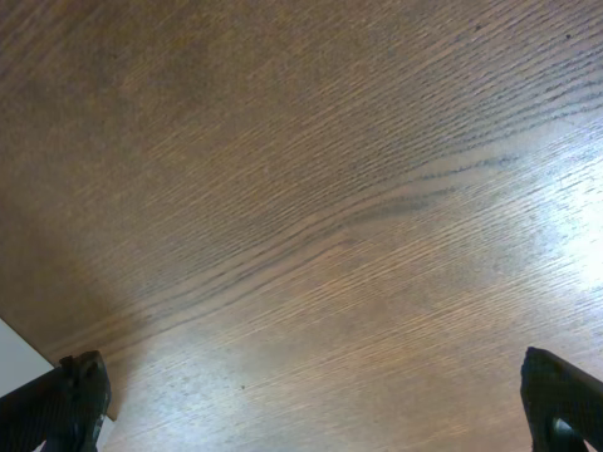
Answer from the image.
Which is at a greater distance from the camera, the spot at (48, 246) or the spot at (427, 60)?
The spot at (48, 246).
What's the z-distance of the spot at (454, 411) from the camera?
About 295 mm.
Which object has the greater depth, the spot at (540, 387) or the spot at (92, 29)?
The spot at (92, 29).
